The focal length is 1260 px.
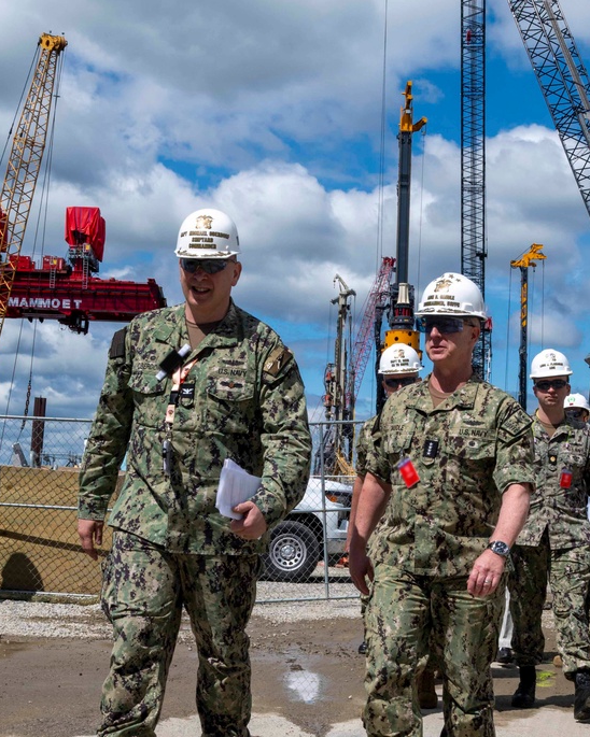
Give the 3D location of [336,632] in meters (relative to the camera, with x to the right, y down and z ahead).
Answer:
(0.39, 2.48, 11.67)

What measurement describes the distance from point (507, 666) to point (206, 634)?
555 centimetres

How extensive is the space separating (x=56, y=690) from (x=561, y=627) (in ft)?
10.5

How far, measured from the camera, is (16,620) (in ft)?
37.6

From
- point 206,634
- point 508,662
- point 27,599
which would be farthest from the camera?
point 27,599

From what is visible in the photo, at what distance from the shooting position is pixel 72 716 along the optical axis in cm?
683

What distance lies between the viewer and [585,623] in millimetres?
7614

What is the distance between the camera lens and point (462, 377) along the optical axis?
490 cm

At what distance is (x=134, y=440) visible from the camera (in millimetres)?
4573

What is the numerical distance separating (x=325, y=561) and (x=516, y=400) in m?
9.23

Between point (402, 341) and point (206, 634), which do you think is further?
point (402, 341)

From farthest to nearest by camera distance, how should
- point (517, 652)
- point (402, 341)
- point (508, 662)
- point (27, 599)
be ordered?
point (402, 341)
point (27, 599)
point (508, 662)
point (517, 652)

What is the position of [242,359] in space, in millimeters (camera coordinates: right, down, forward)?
(-187, -29, 4493)

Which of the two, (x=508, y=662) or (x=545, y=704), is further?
(x=508, y=662)

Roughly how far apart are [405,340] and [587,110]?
41149 millimetres

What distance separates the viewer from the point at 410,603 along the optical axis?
15.1 ft

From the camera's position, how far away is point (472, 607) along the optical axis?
4.56 metres

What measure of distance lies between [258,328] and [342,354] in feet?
233

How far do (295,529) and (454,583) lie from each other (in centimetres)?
1178

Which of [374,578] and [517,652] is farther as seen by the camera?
[517,652]

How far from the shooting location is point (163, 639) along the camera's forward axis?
4360 millimetres

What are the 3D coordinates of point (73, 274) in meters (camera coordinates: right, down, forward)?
(-9.71, -4.10, 55.28)

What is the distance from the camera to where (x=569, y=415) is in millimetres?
8904
